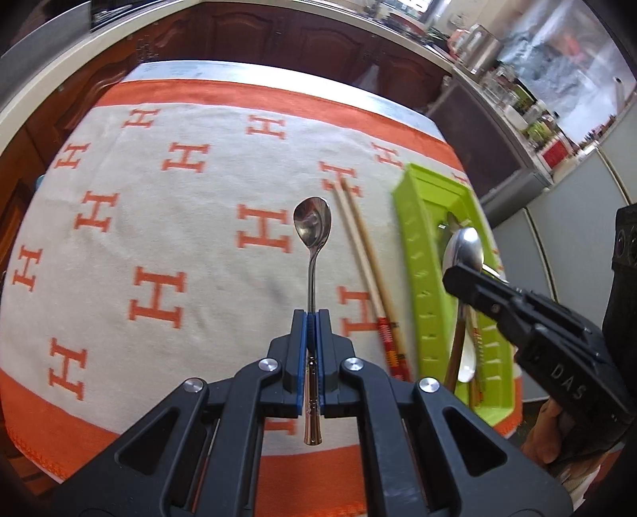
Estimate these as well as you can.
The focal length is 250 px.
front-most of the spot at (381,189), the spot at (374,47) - the spot at (381,189)
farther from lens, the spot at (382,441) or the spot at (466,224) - the spot at (466,224)
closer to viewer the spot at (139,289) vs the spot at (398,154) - the spot at (139,289)
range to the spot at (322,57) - 76.1 centimetres
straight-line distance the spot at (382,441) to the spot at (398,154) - 36.7 centimetres
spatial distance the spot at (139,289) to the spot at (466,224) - 37.4 centimetres
